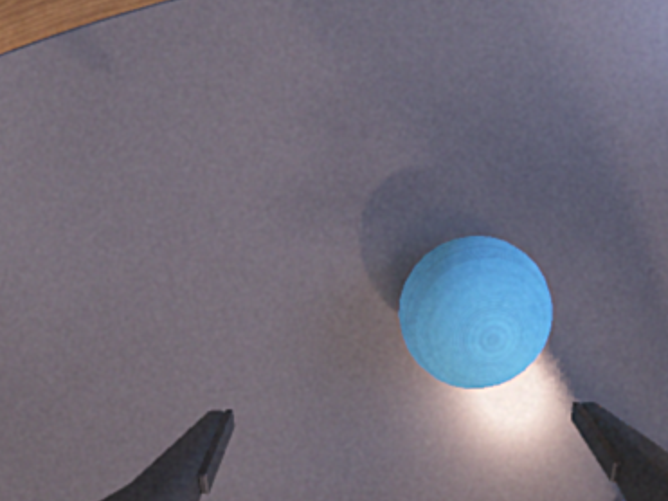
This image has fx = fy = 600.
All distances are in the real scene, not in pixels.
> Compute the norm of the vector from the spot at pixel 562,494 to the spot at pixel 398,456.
4.1 inches
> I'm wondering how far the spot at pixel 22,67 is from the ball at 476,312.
9.6 inches
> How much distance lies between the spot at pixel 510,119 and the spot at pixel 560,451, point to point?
7.2 inches
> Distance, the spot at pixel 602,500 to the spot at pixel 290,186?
10.1 inches
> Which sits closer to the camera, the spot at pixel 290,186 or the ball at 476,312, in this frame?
The ball at 476,312
